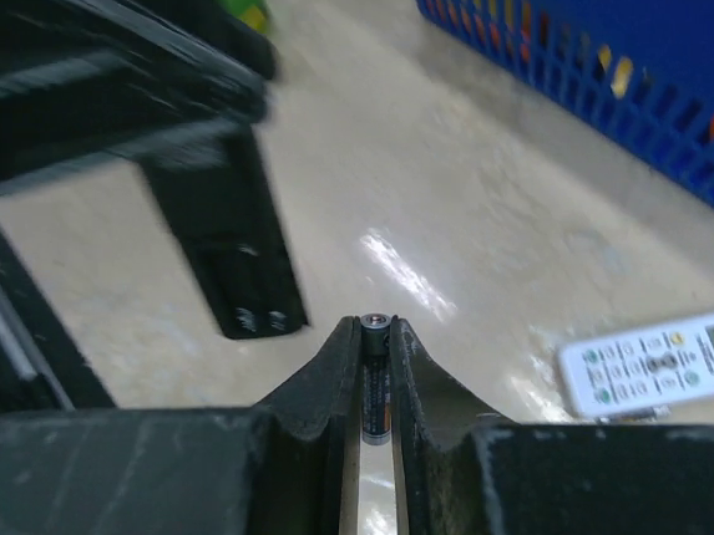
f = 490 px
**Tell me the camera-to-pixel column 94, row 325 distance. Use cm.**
42.1 centimetres

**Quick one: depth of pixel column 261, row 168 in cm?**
15.4 centimetres

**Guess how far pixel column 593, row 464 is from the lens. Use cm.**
3.1 centimetres

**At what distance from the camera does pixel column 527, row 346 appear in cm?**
33.5 centimetres

